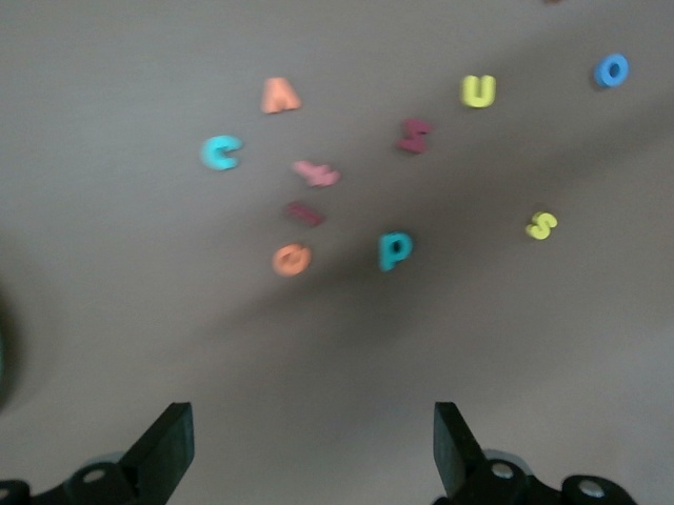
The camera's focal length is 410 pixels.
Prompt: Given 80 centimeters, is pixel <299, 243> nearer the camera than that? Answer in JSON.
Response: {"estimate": true}

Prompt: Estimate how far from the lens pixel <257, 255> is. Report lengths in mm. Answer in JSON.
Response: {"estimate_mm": 341}

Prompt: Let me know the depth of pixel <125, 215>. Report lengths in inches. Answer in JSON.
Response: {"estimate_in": 12.5}

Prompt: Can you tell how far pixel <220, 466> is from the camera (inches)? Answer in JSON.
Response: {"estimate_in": 15.1}

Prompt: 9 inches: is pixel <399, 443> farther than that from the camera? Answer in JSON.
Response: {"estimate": true}

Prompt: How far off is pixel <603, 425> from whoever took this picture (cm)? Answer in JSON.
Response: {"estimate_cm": 45.2}

